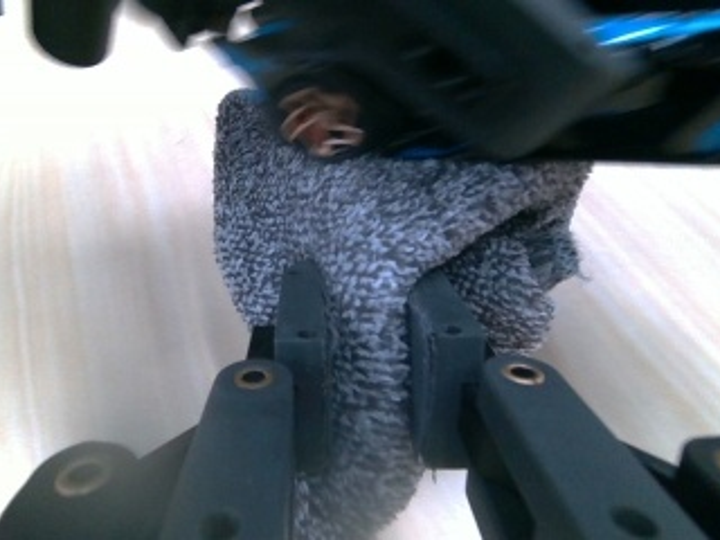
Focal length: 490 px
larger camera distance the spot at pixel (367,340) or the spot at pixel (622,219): the spot at pixel (622,219)
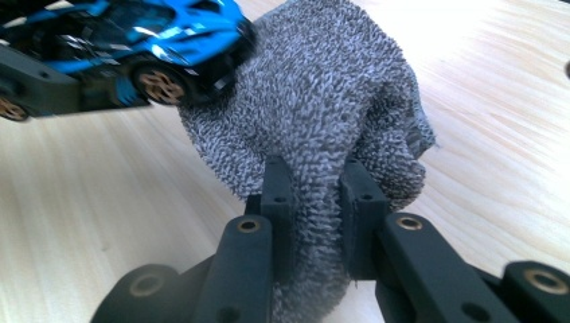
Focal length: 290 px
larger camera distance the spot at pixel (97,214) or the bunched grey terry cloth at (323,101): the spot at pixel (97,214)
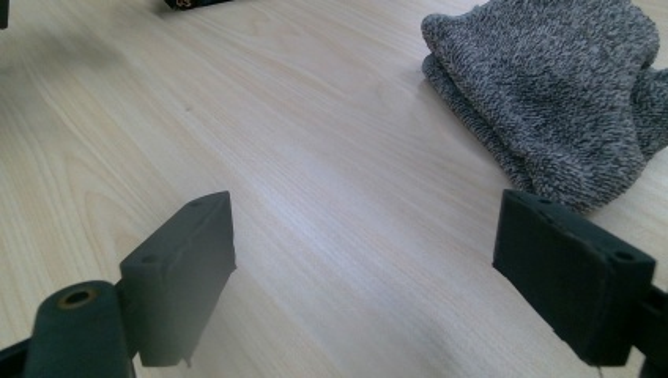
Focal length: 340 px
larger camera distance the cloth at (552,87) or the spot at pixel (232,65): the spot at pixel (232,65)
